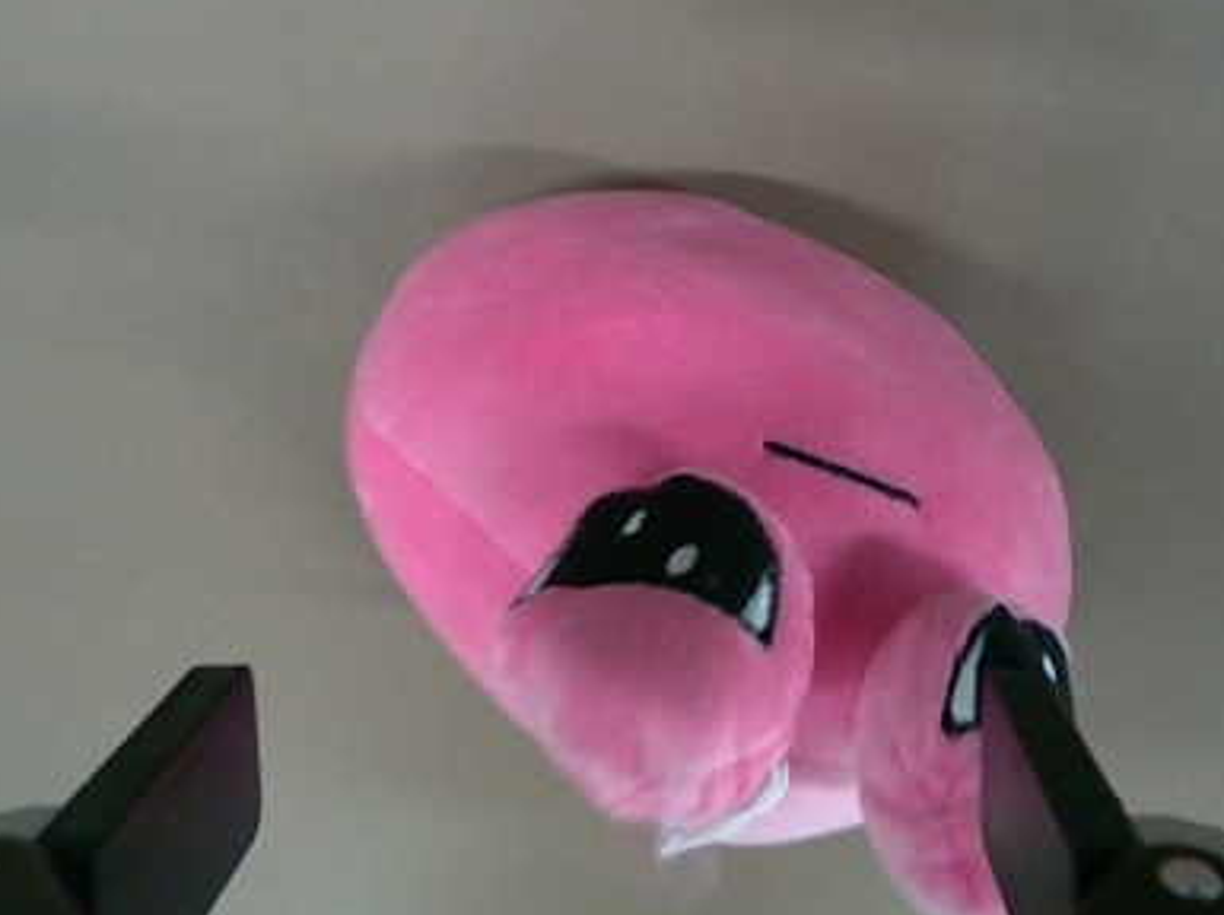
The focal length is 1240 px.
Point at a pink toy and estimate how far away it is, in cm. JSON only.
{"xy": [704, 494], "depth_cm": 21.6}
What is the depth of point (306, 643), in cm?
40.4
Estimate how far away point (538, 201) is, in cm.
33.3
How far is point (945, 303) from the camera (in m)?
0.37
